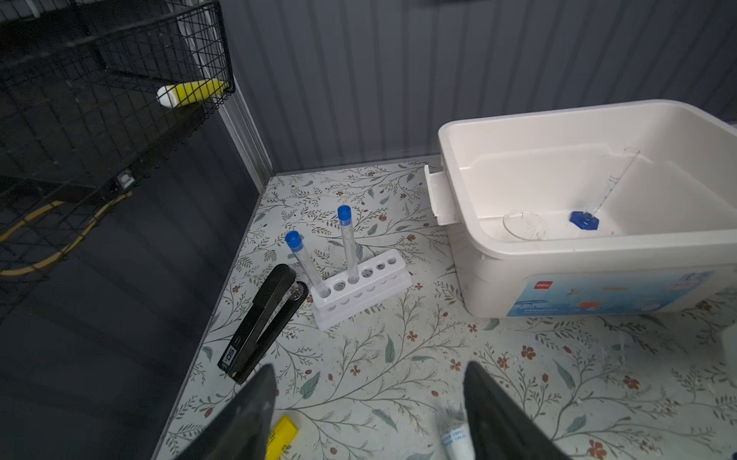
* **width of the black stapler @ (249, 344) in scene (cm):** 5.7
* **camera proximity the yellow glue stick @ (185, 93) vs the black stapler @ (249, 344):** yellow glue stick
* **the white bin z distance from camera (cm):** 23.5
